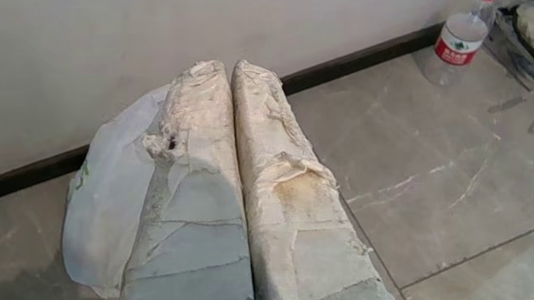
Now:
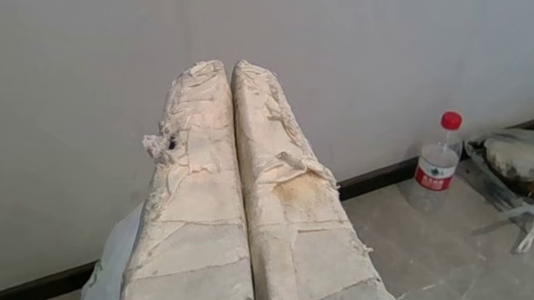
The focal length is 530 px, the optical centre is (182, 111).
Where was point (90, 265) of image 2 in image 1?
[79, 153]
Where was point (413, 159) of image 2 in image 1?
[435, 27]
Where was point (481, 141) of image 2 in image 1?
[513, 6]
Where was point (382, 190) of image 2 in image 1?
[395, 61]
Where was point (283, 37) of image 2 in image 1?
out of view
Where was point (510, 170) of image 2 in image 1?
out of view
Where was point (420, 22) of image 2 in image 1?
out of view
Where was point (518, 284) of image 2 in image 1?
[532, 166]
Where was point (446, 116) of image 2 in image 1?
out of view
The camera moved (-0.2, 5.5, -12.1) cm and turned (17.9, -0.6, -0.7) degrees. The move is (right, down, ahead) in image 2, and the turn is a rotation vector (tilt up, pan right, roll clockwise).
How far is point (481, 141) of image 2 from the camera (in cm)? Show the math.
In image 1: (513, 6)
Lens distortion: small
With the camera's turn undone = (513, 6) rotated by (-17.9, 0.6, 0.7) degrees = (517, 177)
Disparity in x = 517 − 481 = 36 px
Pixels from centre = 517 − 182 = 335 px
Depth = (focal length × move right − pixels from centre × move ahead) ÷ disparity = (530 × (-0.2) − 335 × (-12.1)) ÷ 36 = (-106 − (-4053.5)) ÷ 36 = 3947.5 ÷ 36 = 109.7 cm
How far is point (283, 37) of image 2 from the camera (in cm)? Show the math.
In image 1: out of view, so can't triangulate
Depth ≈ 80.2 cm
